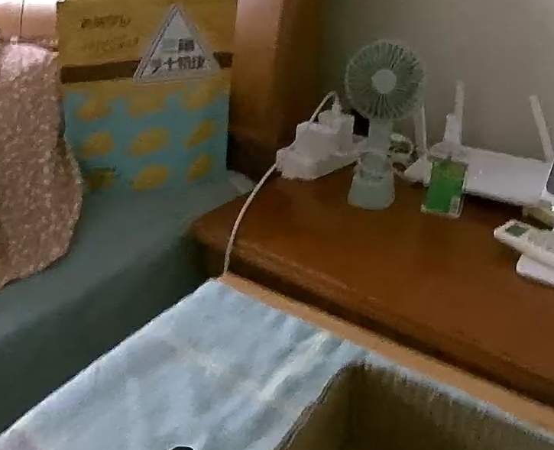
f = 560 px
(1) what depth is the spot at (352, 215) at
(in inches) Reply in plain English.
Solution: Estimated at 27.7 inches.
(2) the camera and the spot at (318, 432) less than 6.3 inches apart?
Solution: no
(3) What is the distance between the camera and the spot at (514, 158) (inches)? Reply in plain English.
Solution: The spot at (514, 158) sits about 29.8 inches away.
